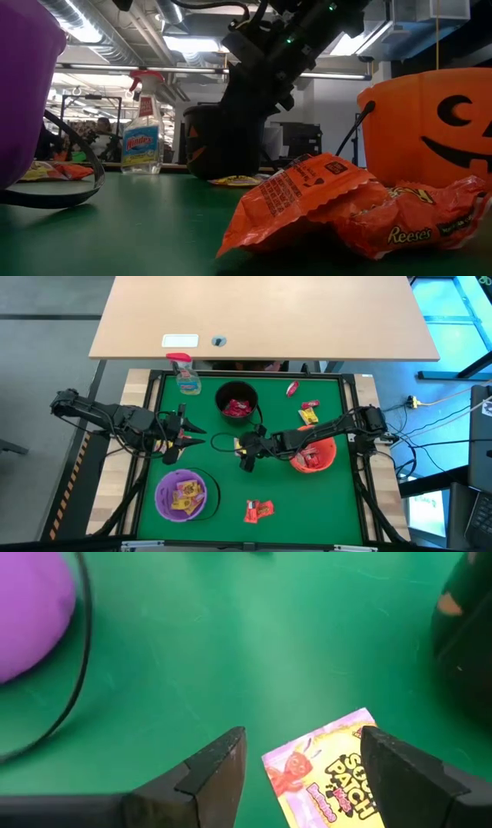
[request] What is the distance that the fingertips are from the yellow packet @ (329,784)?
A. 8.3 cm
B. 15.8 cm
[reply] A. 8.3 cm
